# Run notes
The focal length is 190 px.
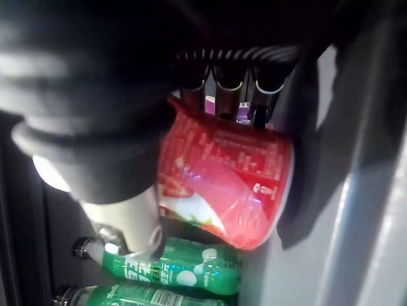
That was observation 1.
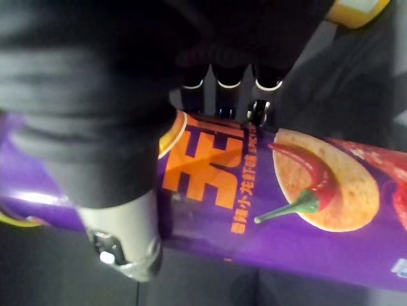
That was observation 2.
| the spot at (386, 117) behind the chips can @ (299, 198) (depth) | 0.074 m |
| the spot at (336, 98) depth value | 0.209 m |
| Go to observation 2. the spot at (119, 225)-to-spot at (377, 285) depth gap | 0.024 m |
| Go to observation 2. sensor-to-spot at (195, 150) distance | 0.090 m |
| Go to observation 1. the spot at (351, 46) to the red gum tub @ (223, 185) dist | 0.069 m |
